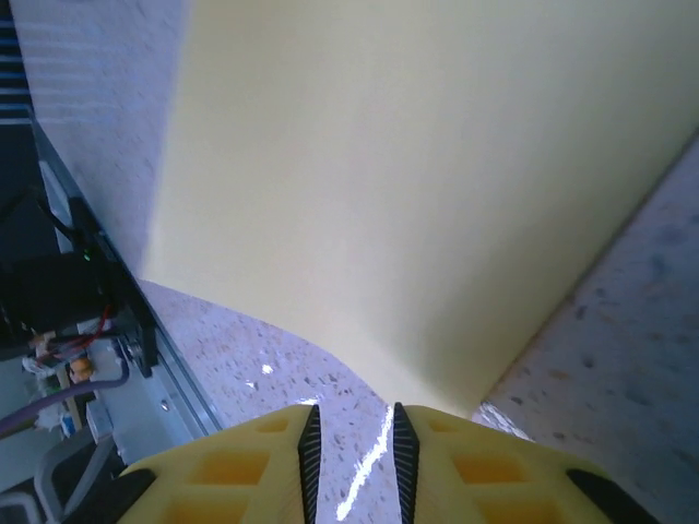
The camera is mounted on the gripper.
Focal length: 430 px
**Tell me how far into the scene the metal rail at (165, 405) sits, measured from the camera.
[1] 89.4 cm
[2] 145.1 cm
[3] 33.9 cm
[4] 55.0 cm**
3

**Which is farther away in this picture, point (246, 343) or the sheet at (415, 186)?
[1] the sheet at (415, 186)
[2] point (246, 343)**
2

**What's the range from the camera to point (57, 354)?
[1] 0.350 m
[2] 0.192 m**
1

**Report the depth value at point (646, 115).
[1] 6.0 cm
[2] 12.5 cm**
1

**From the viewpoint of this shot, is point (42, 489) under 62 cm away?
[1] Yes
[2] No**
2

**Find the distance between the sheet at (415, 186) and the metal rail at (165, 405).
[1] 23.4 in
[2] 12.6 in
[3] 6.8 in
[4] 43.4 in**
2

